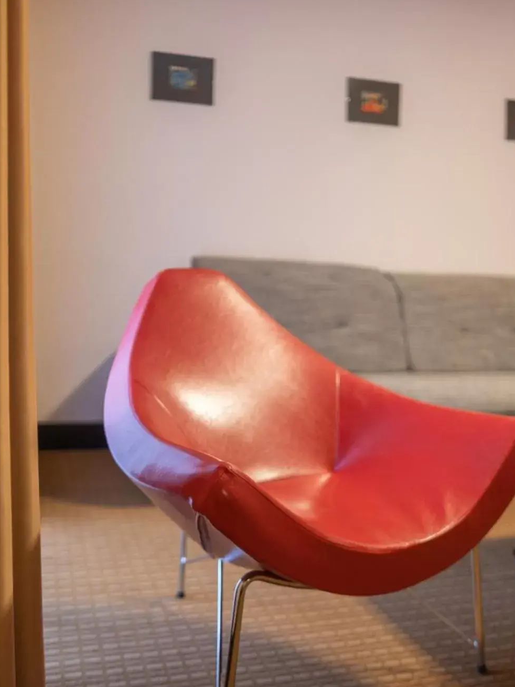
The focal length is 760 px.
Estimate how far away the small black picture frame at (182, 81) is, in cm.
360.0
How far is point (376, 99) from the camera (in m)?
3.914
